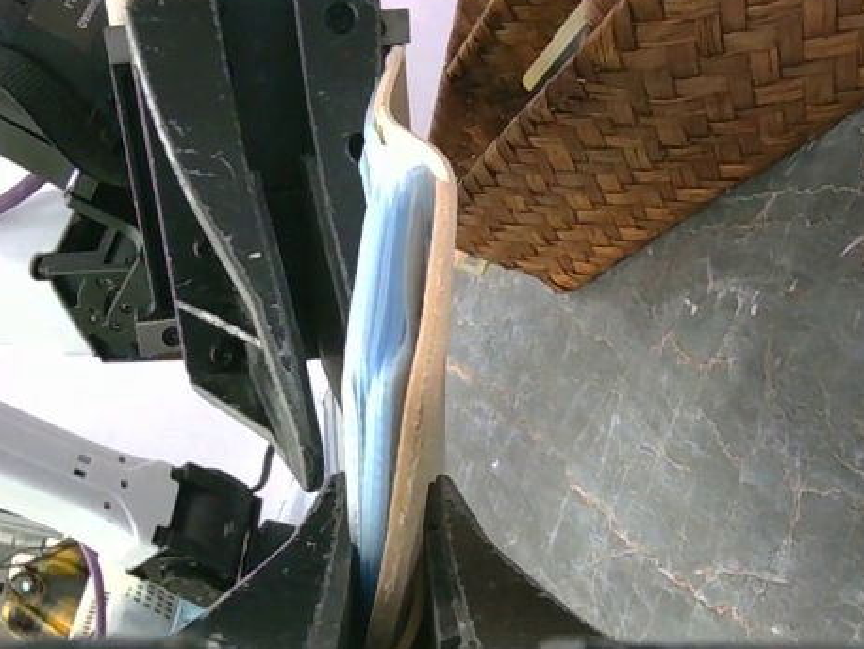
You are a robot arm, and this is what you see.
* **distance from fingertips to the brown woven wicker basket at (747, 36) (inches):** 6.0
